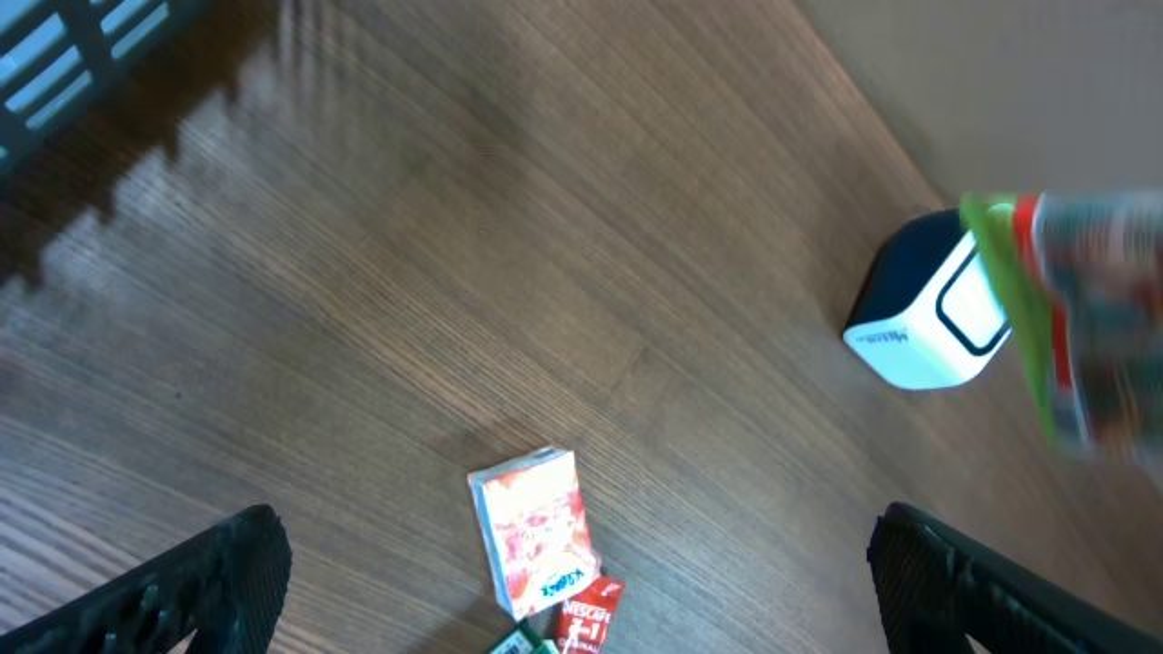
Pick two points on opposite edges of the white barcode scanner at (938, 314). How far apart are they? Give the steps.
Real size ≈ 10.7 cm
Edge pixels: (878, 254), (986, 362)
Size in pixels = √((986 - 878)² + (362 - 254)²) = 153 px
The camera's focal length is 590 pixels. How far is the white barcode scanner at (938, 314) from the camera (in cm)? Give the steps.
Distance from the camera = focal length · real size / size in pixels = 590 · 10.7 / 153 = 41.3 cm
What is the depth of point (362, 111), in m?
0.29
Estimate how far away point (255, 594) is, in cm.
8.6
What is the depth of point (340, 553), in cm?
28.1
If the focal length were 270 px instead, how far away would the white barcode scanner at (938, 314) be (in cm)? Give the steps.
Distance from the camera = focal length · real size / size in pixels = 270 · 10.7 / 153 = 18.9 cm
